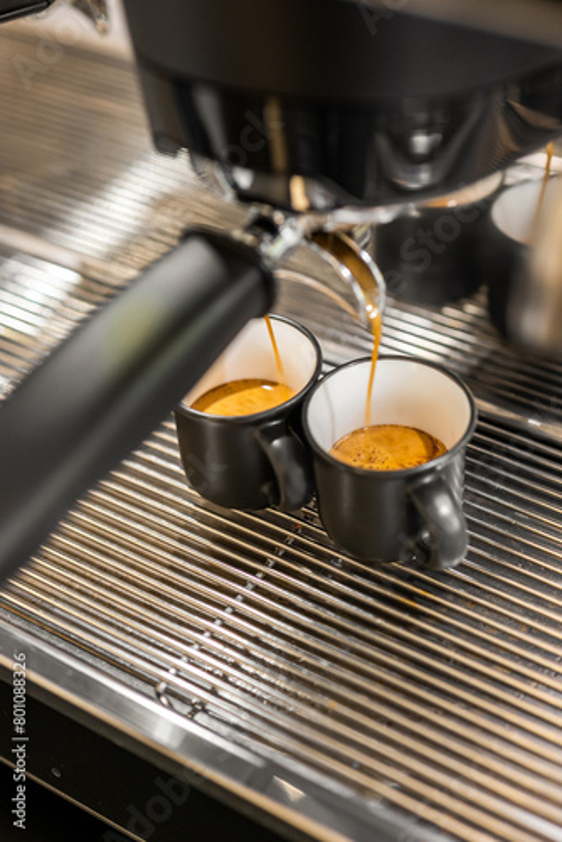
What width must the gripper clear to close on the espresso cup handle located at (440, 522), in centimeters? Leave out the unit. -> 1.8
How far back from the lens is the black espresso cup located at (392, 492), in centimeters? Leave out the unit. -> 57.7
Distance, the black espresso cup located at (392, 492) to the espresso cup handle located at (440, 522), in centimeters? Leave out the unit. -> 2.0
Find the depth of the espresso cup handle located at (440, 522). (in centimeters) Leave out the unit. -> 57.3
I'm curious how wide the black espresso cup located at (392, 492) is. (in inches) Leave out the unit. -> 2.2
